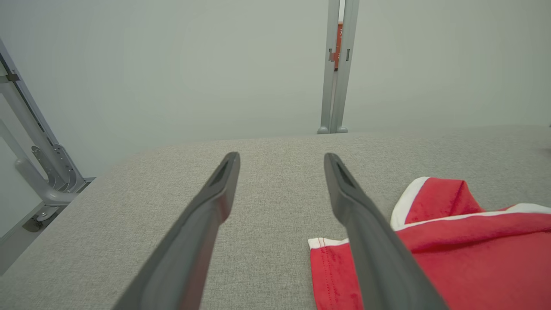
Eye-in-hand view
Query: How do the spot at pixel 71,206 and the spot at pixel 150,70 compare, which is closer to the camera? Tell me briefly.
Result: The spot at pixel 71,206 is nearer the lens.
Query: How do the spot at pixel 269,228 and the garment seen at 465,258 compare, which is closer to the camera? Tell me briefly.
Result: The garment seen at 465,258 is nearer the lens.
Query: How do the spot at pixel 413,222 and the spot at pixel 142,116 compare, which is closer to the camera? Tell me briefly.
Result: The spot at pixel 413,222 is nearer the lens.
Query: How do the spot at pixel 137,226 and the spot at pixel 164,74 compare, which is closer to the camera? Tell me briefly.
Result: The spot at pixel 137,226 is nearer the lens.
